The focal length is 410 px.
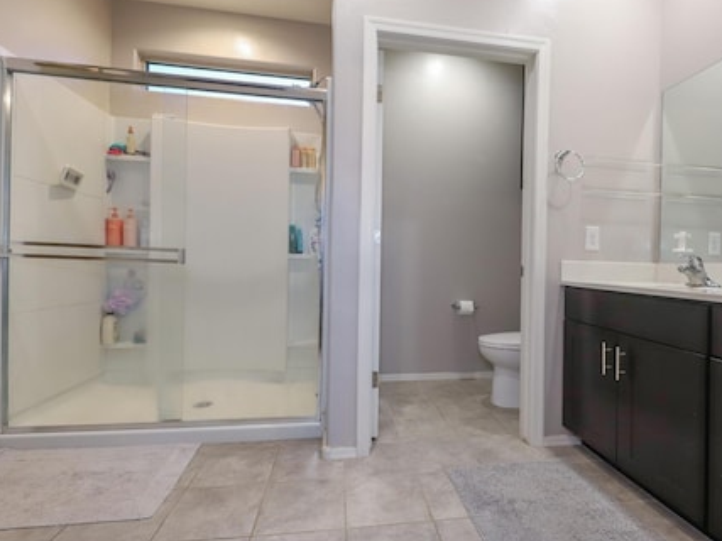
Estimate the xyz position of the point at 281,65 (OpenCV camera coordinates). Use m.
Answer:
(-0.57, -1.53, 3.15)

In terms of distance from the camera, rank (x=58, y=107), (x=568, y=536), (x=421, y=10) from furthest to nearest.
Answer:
1. (x=58, y=107)
2. (x=421, y=10)
3. (x=568, y=536)

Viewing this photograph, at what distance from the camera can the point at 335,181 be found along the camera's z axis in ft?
6.11

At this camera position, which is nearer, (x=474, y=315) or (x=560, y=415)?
(x=560, y=415)

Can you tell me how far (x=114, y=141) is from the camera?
2495mm

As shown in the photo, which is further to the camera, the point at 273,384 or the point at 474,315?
the point at 474,315

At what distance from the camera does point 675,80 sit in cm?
189

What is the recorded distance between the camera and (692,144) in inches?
71.7

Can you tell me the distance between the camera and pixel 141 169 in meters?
2.46

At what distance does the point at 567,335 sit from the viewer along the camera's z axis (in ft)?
6.21

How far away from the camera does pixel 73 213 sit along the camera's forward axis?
94.3 inches

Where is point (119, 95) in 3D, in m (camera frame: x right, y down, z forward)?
(-1.28, -0.94, 2.35)

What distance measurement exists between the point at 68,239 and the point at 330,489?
190 cm

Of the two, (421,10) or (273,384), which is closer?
(421,10)

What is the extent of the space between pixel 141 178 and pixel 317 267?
1126mm

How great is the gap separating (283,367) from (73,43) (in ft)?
7.70

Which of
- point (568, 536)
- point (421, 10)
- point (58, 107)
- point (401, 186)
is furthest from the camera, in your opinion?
point (401, 186)

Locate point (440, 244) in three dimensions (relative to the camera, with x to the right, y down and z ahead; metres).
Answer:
(0.64, -0.20, 3.14)

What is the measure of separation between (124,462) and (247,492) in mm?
671

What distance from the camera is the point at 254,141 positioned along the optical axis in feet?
8.27

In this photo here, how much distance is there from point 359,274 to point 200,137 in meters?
1.33

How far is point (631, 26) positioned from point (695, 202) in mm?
953

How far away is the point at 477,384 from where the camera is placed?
9.68 feet
